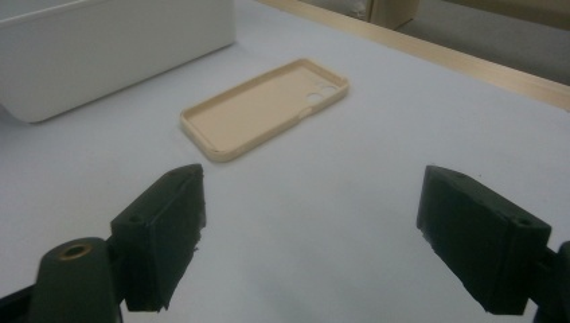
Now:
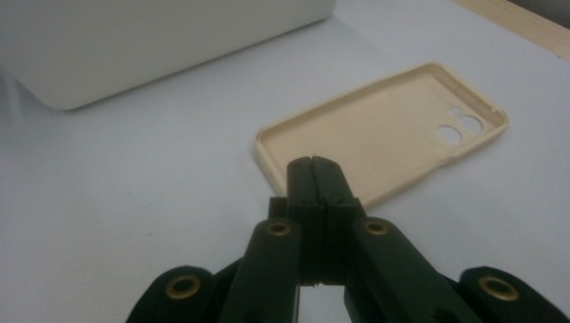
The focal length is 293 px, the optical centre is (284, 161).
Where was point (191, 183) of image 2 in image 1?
[137, 150]
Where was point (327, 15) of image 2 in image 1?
[232, 41]
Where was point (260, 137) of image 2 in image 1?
[183, 115]
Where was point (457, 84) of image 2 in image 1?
[319, 68]
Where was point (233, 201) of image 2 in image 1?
[167, 155]
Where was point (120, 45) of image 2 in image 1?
[76, 68]
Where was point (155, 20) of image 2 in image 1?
[100, 50]
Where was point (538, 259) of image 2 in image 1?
[367, 152]
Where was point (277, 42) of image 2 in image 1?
[196, 62]
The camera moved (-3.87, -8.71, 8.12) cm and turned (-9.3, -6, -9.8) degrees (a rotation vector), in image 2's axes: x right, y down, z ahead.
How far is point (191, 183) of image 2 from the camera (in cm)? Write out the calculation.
Same point in image 1: (137, 150)
Lens distortion: small
Without the rotation = (137, 150) rotated by (9.3, 6, 9.8) degrees = (178, 81)
Disparity in y = 81 - 183 = -102 px
Pixels from centre = 81 - 161 = -80 px
Depth = (focal length * move down - pixels from centre * move ahead) / disparity = (293 * (-8.71) - (-80) * 8.12) / (-102) = (-2552.03 - (-649.6)) / (-102) = -1902.43 / (-102) = 18.7 cm
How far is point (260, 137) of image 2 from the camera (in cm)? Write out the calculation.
Same point in image 1: (183, 115)
Lens distortion: small
Without the rotation = (183, 115) rotated by (9.3, 6, 9.8) degrees = (226, 52)
Disparity in y = 52 - 137 = -85 px
Pixels from centre = 52 - 161 = -109 px
Depth = (focal length * move down - pixels from centre * move ahead) / disparity = (293 * (-8.71) - (-109) * 8.12) / (-85) = (-2552.03 - (-885.08)) / (-85) = -1666.95 / (-85) = 19.6 cm
